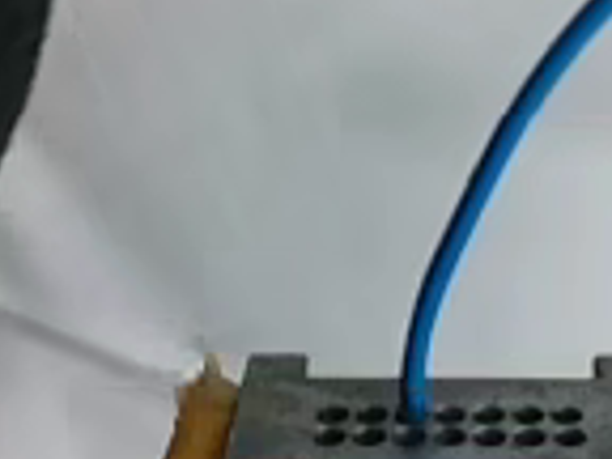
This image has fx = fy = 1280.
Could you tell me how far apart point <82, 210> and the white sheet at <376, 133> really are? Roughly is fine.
14 cm
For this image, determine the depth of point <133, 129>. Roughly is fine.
47 cm
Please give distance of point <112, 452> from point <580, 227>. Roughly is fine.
24 cm
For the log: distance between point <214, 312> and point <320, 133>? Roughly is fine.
9 cm
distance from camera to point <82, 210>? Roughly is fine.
50 cm
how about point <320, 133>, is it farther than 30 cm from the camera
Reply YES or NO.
YES
